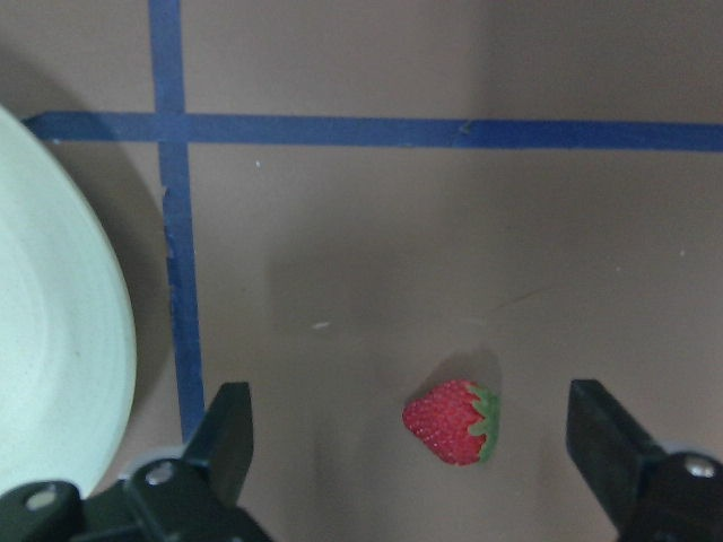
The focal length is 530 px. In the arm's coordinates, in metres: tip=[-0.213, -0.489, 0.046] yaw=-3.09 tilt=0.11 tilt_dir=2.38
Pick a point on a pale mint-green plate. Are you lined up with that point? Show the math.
Pale mint-green plate: pixel (66, 321)
Where the gripper would land: (393, 333)
Error right in the image ≈ -0.115 m
Error up in the image ≈ 0.014 m
Image right, in the arm's axes = (cos(yaw), sin(yaw)) = (cos(-3.09), sin(-3.09)) = (-0.999, -0.052)
Image up, in the arm's axes = (-sin(yaw), cos(yaw)) = (0.052, -0.999)
Move = error right * image right + error up * image up = -0.115 * (-0.999, -0.052) + 0.014 * (0.052, -0.999) = (0.116, -0.008) m
New position = tip + move = (-0.213, -0.489) + (0.116, -0.008) = (-0.097, -0.497) m
Distance to move = sqrt(0.116^2 + (-0.008)^2) = 0.116 m
Lined up (within 0.02 m)? 0.116 >= 0.02, so no
